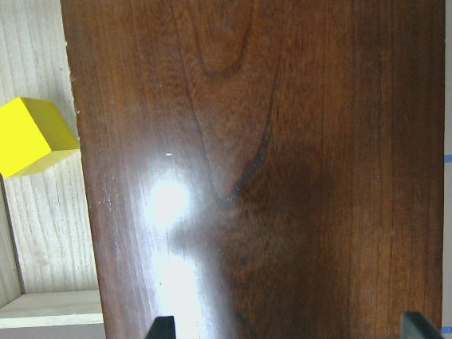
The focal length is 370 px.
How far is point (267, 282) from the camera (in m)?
0.28
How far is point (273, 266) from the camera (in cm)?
27.5
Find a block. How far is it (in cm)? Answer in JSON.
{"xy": [32, 135], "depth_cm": 30.0}
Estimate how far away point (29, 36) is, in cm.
33.6
